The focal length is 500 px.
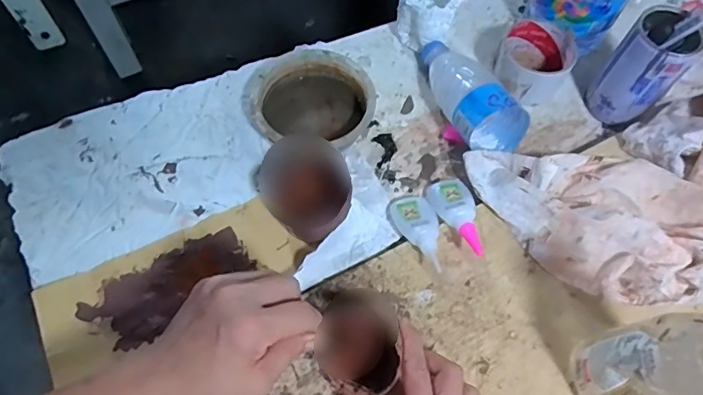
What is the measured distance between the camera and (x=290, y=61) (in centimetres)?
54.5

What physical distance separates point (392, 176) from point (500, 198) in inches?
4.46

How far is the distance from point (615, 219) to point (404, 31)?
31.6cm

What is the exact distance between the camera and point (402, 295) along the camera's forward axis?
1.497 ft

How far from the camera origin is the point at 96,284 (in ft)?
1.499

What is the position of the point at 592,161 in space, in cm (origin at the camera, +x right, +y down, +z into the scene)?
(24.3, -3.6, 49.8)

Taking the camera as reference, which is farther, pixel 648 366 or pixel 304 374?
pixel 304 374

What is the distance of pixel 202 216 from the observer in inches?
19.57

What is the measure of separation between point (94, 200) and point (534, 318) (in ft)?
1.441

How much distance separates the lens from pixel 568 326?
44.9 cm

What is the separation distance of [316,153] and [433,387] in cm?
21.2

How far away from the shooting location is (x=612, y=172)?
0.491 metres

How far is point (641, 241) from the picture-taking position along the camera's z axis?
0.446 meters

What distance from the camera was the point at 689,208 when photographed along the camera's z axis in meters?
0.466

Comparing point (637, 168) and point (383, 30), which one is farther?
point (383, 30)

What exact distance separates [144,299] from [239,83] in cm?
25.8

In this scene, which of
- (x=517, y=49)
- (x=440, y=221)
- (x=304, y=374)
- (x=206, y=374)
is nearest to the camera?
(x=206, y=374)

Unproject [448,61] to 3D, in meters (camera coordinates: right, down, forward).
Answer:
(0.107, -0.149, 0.544)

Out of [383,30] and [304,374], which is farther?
[383,30]

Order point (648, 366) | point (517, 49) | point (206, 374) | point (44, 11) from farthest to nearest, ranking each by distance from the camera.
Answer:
point (44, 11) → point (517, 49) → point (648, 366) → point (206, 374)

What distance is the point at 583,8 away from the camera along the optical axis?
1.740ft

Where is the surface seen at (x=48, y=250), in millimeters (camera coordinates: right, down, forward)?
(-292, 51, 476)

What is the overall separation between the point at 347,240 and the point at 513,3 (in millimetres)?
400
